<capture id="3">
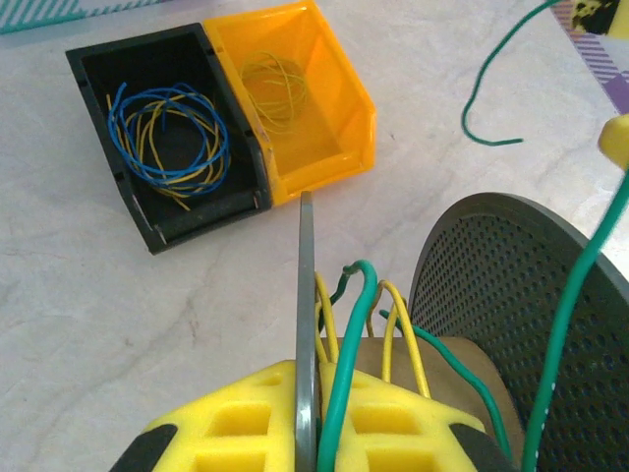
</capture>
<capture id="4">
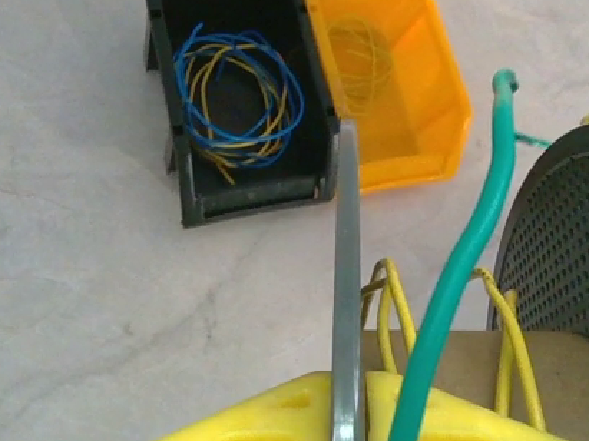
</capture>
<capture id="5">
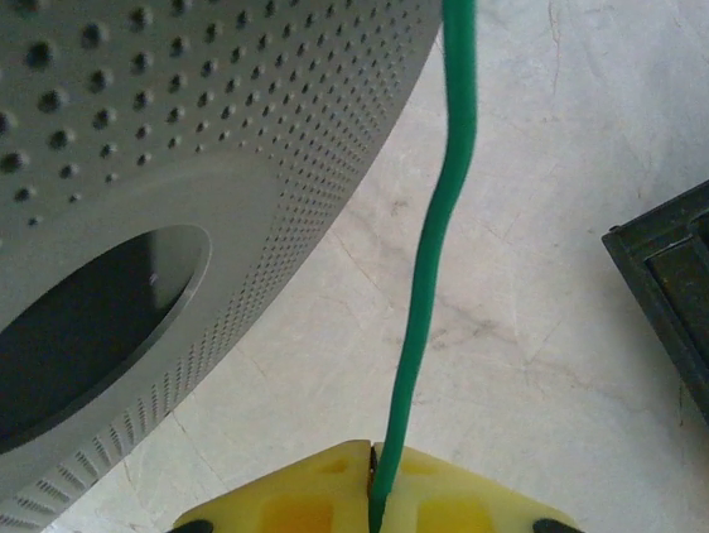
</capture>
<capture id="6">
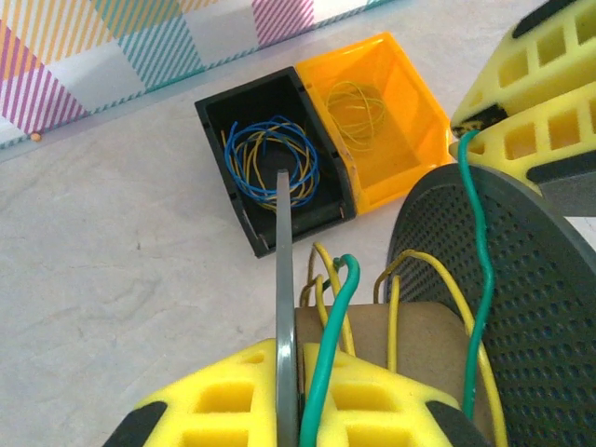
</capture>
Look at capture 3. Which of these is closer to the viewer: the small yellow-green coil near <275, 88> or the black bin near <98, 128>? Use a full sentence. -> Of the small yellow-green coil near <275, 88> and the black bin near <98, 128>, the one in front from the camera's view is the black bin.
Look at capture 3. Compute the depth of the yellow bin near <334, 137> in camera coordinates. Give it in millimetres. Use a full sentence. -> The camera sees the yellow bin near <334, 137> at a depth of 445 mm.
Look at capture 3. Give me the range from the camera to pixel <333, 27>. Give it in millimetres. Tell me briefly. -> Pixel <333, 27> is at a depth of 492 mm.
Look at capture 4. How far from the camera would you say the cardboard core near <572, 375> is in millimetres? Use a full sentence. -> By my estimate, the cardboard core near <572, 375> is 122 mm from the camera.
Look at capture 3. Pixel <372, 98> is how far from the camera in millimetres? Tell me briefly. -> The depth of pixel <372, 98> is 475 mm.
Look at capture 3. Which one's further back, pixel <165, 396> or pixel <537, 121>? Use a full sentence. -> Between pixel <537, 121> and pixel <165, 396>, the one that lies farther from the camera is pixel <537, 121>.
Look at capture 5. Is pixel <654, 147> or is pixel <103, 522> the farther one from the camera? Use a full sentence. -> Of the pair pixel <654, 147> and pixel <103, 522>, the one farther out is pixel <654, 147>.
